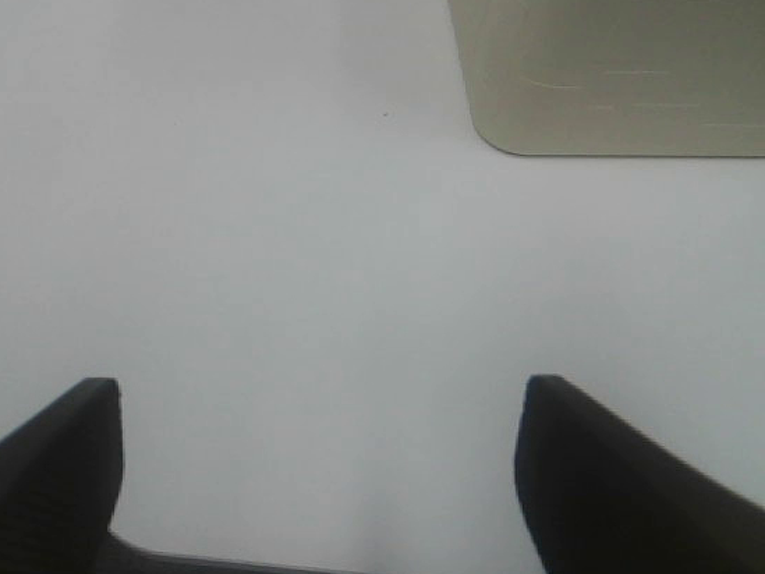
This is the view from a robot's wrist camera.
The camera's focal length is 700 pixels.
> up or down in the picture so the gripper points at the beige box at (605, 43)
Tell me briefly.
Nudge it up.
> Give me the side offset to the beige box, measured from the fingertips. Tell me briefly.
For the beige box: 148 millimetres to the right.
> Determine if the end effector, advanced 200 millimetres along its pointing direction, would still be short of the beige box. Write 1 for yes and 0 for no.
1
